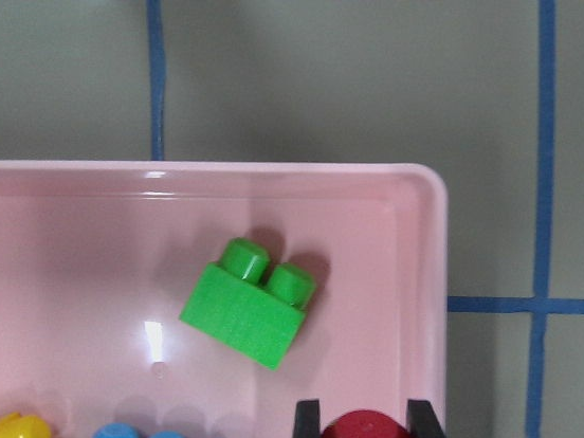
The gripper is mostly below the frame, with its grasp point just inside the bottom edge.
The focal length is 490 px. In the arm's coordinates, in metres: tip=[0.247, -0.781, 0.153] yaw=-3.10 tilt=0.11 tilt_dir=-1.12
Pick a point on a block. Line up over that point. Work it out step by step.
Block: at (255, 316)
Where the gripper would land: (363, 431)
Error right in the picture ≈ -0.058 m
Error up in the picture ≈ 0.021 m
Picture right, in the arm's axes = (cos(yaw), sin(yaw)) = (cos(-3.10), sin(-3.10)) = (-0.999, -0.042)
Picture up, in the arm's axes = (-sin(yaw), cos(yaw)) = (0.042, -0.999)
Move = error right * picture right + error up * picture up = -0.058 * (-0.999, -0.042) + 0.021 * (0.042, -0.999) = (0.059, -0.019) m
Target = tip + move = (0.247, -0.781) + (0.059, -0.019) = (0.306, -0.800) m
Distance to move = sqrt(0.059^2 + (-0.019)^2) = 0.062 m
Lined up to begin with (within 0.02 m)? 0.062 >= 0.02, so no
